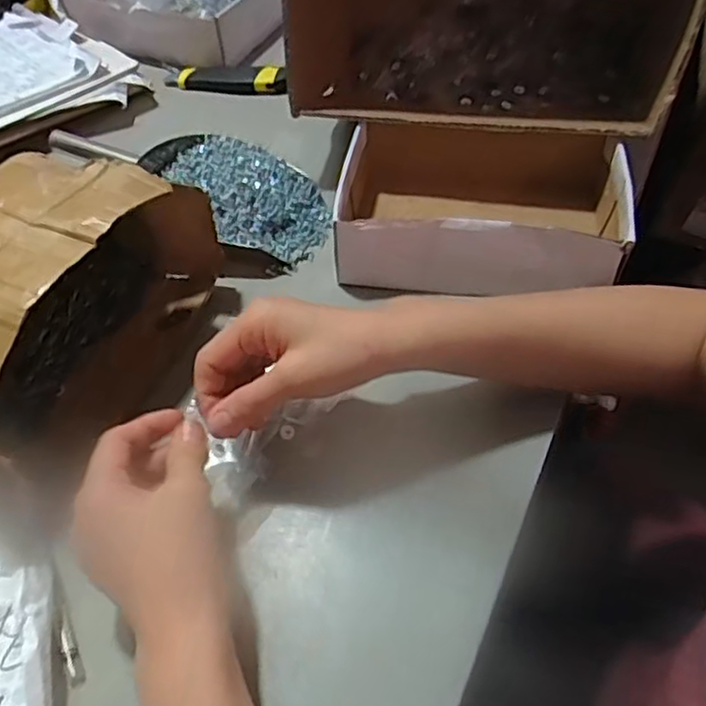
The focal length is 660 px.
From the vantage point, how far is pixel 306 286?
22.37 inches

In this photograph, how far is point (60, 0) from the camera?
0.814m

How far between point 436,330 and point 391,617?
0.173 m

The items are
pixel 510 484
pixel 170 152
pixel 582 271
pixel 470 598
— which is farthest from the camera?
pixel 170 152

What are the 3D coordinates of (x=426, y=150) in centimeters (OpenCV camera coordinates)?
(6.7, -18.4, 60.3)

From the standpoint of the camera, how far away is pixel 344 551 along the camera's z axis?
41.7 centimetres

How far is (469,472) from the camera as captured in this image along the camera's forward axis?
44.8 centimetres

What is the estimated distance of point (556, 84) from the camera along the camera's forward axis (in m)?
0.647

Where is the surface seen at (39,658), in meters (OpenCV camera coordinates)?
(-0.167, 0.163, 0.355)

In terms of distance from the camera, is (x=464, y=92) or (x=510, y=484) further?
(x=464, y=92)

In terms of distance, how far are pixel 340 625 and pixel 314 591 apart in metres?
0.025

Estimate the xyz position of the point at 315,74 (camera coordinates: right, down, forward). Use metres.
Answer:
(-0.037, -0.280, 0.667)

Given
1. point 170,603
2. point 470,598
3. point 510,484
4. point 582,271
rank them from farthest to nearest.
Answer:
point 582,271 > point 510,484 > point 470,598 > point 170,603

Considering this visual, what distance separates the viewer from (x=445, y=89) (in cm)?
65.8

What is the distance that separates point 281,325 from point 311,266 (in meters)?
0.198

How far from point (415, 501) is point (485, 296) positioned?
191mm

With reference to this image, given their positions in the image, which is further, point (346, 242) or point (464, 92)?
point (464, 92)

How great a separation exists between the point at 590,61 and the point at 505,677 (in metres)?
0.603

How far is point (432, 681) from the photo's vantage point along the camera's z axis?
1.224 ft

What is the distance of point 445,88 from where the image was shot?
0.659 metres

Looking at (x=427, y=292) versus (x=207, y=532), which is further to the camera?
(x=427, y=292)

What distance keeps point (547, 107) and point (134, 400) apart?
45.9cm

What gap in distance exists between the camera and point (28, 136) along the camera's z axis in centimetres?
68.1
